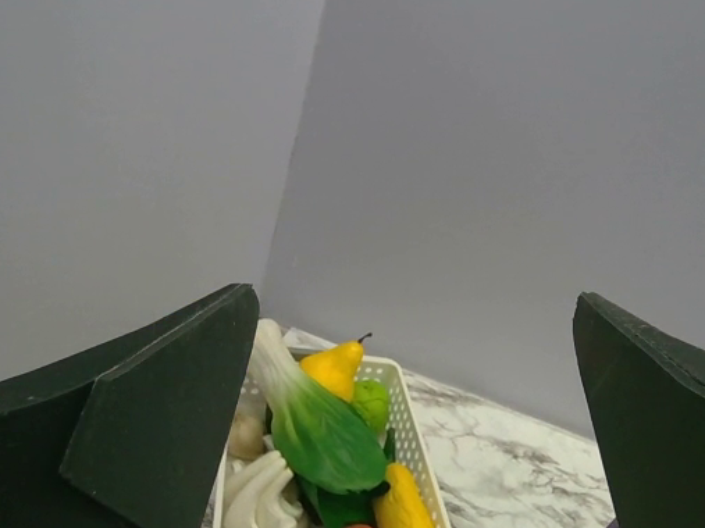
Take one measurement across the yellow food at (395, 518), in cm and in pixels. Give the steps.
Actual size ≈ 4.8 cm
Edge pixels: (377, 523), (427, 511)
Size in the image = √((427 - 377)² + (523 - 511)²) = 51 px
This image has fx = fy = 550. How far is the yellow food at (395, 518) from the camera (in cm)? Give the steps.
Distance from the camera = focal length × actual size / size in the image = 550 × 4.8 / 51 = 51.8 cm
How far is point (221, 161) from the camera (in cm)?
56.6
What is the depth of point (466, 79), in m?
0.689
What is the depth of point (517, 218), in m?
0.737
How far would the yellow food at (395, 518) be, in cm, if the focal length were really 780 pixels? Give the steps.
Distance from the camera = focal length × actual size / size in the image = 780 × 4.8 / 51 = 73.4 cm
